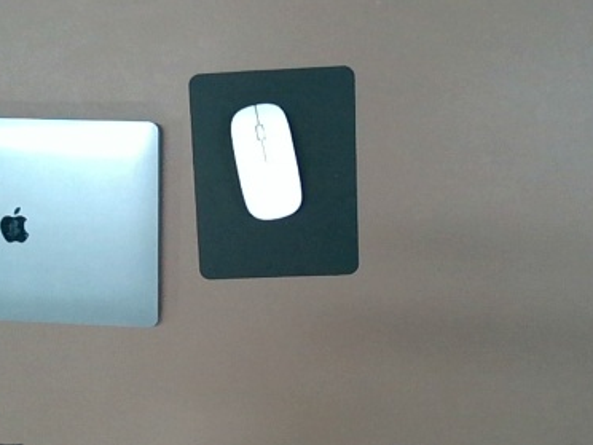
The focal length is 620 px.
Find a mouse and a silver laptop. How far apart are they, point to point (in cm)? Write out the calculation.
Mouse: pixel (260, 128), depth ≈ 60.0 cm
Silver laptop: pixel (8, 219), depth ≈ 64.0 cm
Offset across the image ≈ 27.4 cm
Depth offset = 64.0 − 60.0 = 4.0 cm
Distance = √(offset across the image² + depth offset²) = √(27.4² + 4.0²) = 27.7 cm
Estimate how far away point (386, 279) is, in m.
0.639
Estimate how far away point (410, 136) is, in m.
0.615
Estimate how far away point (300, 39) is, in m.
0.605
